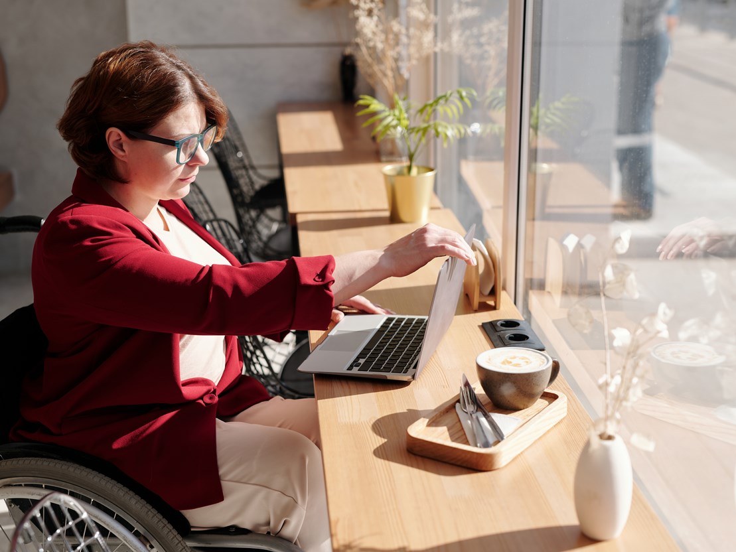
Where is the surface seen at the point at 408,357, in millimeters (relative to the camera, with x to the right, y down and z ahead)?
(81, 162, 1528)

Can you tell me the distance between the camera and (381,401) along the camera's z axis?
54.5 inches

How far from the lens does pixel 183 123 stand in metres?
1.48

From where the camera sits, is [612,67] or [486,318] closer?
[612,67]

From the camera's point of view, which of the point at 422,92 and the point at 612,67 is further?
the point at 422,92

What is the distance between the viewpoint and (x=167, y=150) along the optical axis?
4.82 ft

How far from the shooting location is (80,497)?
4.41 feet

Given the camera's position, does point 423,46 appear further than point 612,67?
Yes

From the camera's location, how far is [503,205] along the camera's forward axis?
78.0 inches

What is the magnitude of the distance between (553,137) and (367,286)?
1.86ft

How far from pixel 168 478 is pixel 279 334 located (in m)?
0.47

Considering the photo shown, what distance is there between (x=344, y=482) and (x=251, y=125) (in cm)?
394

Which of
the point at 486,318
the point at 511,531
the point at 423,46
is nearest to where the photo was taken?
the point at 511,531

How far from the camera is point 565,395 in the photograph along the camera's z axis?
1.33m

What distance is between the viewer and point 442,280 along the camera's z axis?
1.39 meters

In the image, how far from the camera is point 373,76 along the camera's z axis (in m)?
4.32

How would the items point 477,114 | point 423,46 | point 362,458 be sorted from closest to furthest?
1. point 362,458
2. point 477,114
3. point 423,46

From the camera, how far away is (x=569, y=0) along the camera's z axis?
156 cm

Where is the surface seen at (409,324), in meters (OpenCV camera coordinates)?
(0.09, 0.11, 1.72)

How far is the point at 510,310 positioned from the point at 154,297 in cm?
87

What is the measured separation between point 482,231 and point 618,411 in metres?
1.58

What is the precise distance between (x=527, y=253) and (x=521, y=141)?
0.91 feet

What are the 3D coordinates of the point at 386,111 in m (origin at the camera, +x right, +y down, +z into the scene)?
(0.06, -0.53, 2.46)
